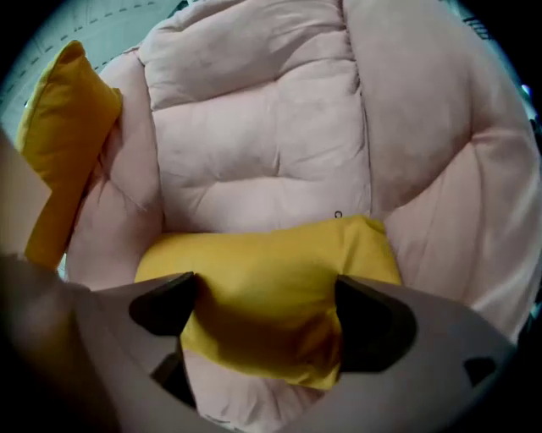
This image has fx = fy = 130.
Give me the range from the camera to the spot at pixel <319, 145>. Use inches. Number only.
5.2
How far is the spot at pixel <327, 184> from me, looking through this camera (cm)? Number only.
14.3
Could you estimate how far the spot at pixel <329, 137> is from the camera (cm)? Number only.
12.5
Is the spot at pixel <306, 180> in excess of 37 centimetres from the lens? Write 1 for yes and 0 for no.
0
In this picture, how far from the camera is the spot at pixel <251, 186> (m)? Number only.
0.199
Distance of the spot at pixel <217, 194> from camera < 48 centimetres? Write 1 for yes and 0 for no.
1
